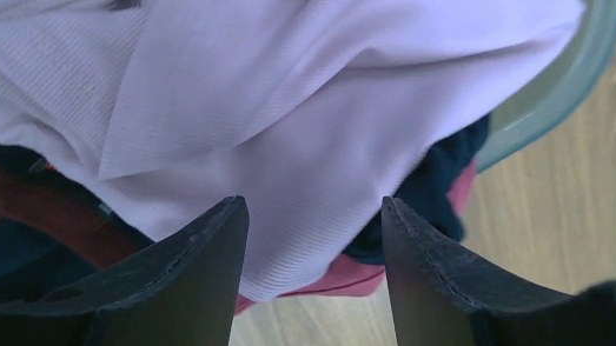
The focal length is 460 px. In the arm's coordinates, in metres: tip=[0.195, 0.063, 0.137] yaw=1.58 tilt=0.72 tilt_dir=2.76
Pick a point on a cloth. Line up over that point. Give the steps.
Cloth: pixel (330, 20)
Spot straight below the gripper: (292, 182)
Error right in the image ≈ 0.018 m
Error up in the image ≈ 0.061 m
Image right, in the arm's axes = (cos(yaw), sin(yaw)) = (cos(1.58), sin(1.58)) = (-0.009, 1.000)
Image up, in the arm's axes = (-sin(yaw), cos(yaw)) = (-1.000, -0.009)
Move = error right × image right + error up × image up = 0.018 × (-0.009, 1.000) + 0.061 × (-1.000, -0.009) = (-0.061, 0.017) m
Goal = tip + move = (0.195, 0.063) + (-0.061, 0.017) = (0.134, 0.080) m
Distance to move = √((-0.061)² + 0.017²) = 0.063 m
Lined up before moving (within 0.02 m)? 0.063 ≥ 0.02, so no
